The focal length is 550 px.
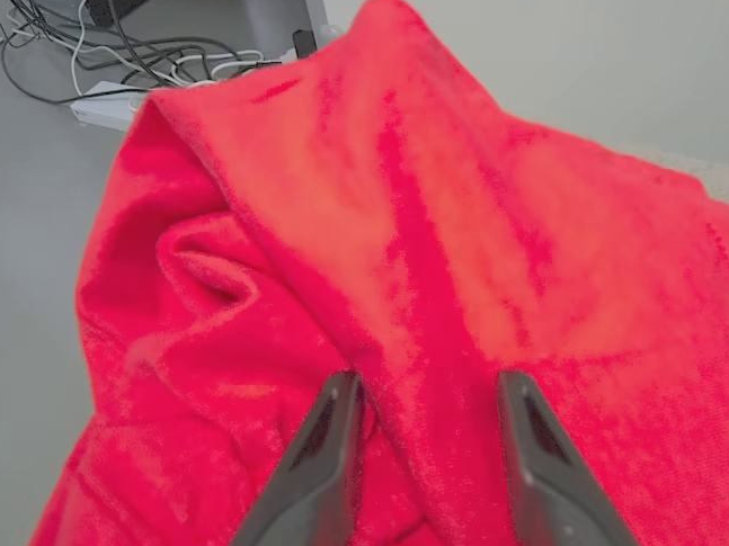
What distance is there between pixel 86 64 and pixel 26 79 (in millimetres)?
118

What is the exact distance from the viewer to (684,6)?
1.342ft

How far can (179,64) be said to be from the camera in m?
1.10

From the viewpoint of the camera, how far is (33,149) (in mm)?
998

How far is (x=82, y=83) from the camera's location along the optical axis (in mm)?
1108

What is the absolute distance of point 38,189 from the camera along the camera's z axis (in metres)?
0.92

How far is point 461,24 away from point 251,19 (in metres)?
0.77

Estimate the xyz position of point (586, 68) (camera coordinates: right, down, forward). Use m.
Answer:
(0.199, -0.185, 0.492)

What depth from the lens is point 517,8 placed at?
49.5 centimetres

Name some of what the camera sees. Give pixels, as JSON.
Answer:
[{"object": "garment", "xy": [512, 253]}]

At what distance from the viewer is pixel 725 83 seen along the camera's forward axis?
0.42m

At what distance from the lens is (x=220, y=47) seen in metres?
1.12

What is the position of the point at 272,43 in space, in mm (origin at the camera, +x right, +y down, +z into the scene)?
(-172, -433, 1111)
